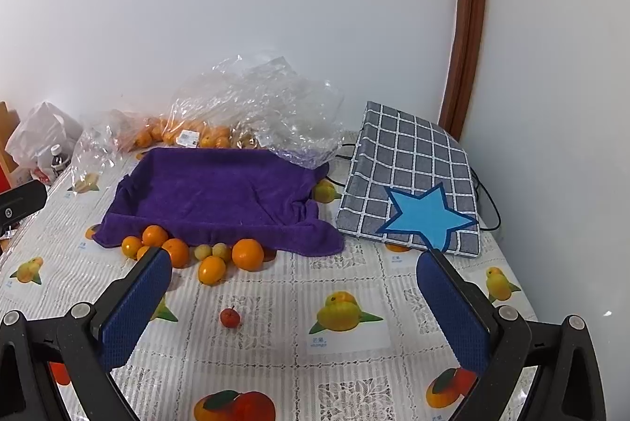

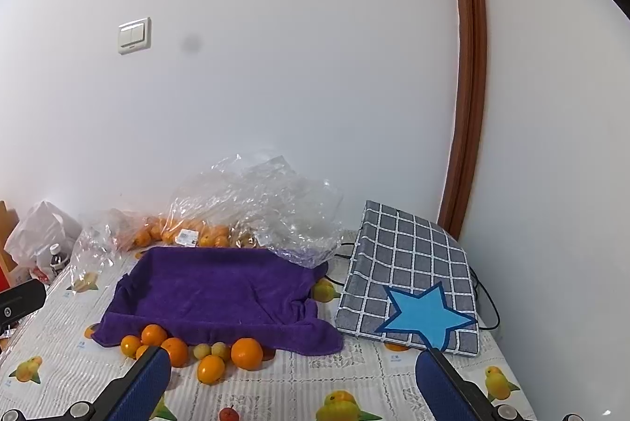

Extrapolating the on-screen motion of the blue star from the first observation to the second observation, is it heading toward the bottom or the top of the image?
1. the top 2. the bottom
2.
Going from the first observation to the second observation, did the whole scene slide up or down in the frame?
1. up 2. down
2.
